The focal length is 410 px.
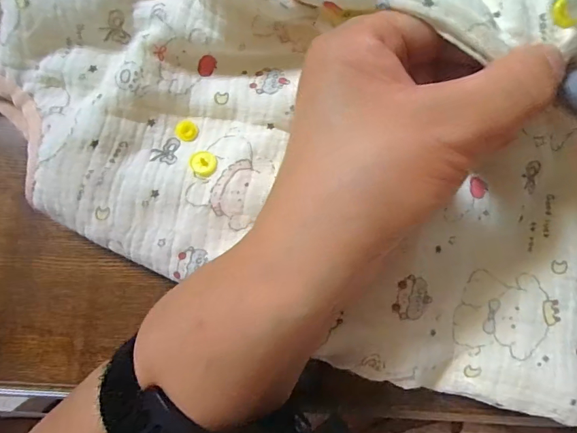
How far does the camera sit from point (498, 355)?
191 mm

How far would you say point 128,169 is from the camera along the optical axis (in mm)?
194

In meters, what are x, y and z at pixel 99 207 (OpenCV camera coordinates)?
(-0.088, -0.004, 0.191)

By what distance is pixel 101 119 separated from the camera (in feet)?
0.625

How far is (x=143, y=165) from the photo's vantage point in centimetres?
19.6

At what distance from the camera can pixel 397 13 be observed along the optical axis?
5.79 inches

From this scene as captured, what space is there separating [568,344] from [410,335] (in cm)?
7.6

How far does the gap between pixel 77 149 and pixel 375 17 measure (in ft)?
0.458

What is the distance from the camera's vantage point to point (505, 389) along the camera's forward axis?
0.627 feet

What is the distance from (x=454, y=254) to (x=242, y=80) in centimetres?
13.0

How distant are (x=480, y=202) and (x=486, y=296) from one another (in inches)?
1.74

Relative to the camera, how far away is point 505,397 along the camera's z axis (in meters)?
0.192

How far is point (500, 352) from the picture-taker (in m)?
0.191

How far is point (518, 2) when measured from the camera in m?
0.141

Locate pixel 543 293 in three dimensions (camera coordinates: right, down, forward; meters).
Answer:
(0.117, 0.035, 0.193)

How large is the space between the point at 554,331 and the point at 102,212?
8.48 inches

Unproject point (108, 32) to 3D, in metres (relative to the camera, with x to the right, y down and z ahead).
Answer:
(-0.088, -0.090, 0.197)

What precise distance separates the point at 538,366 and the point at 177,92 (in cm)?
20.9
